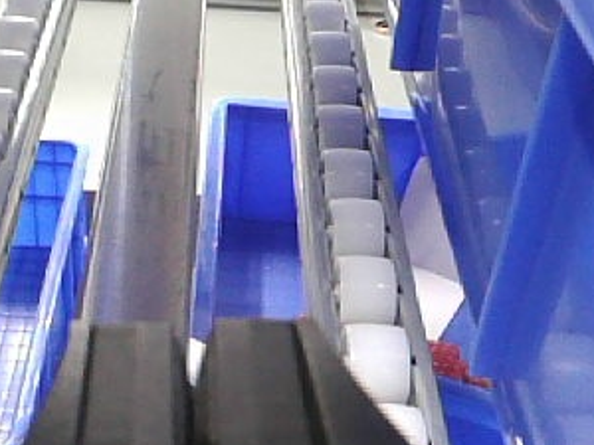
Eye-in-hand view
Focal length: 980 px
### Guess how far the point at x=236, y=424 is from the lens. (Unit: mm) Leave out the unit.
93

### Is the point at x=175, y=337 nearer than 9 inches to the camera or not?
Yes

